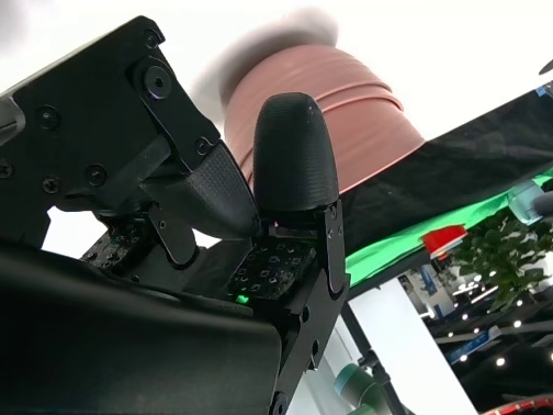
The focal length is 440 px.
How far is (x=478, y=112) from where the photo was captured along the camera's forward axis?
67.7cm

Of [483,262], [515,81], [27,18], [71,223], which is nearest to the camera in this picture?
[27,18]

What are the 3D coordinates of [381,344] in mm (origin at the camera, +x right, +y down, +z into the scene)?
(483, 630, 1967)

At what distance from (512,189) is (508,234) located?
2.951 m

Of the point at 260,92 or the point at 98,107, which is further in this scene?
the point at 260,92

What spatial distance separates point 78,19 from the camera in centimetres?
19.1

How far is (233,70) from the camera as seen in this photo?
27.9 cm

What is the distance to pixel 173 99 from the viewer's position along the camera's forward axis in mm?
88

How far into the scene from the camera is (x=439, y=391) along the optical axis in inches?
75.70

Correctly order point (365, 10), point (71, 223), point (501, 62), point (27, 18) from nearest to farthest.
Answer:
point (27, 18) → point (365, 10) → point (71, 223) → point (501, 62)

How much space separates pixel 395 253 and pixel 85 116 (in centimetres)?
96.5

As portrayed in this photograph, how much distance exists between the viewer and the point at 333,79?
247 millimetres

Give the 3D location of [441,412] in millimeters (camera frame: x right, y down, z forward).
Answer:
(747, 927, 1905)

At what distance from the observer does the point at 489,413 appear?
4977mm

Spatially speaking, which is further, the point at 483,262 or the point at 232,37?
the point at 483,262

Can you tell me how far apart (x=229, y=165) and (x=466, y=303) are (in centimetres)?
626.4

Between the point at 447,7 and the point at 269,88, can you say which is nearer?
the point at 269,88

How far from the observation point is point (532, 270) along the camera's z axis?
3450mm

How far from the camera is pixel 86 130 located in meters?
0.076

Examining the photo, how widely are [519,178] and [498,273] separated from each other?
301.0 cm

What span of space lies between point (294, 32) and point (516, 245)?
382.0 cm

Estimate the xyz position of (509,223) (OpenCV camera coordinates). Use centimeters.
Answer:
(196.4, 13.4, 355.8)

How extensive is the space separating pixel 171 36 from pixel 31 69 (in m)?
0.068
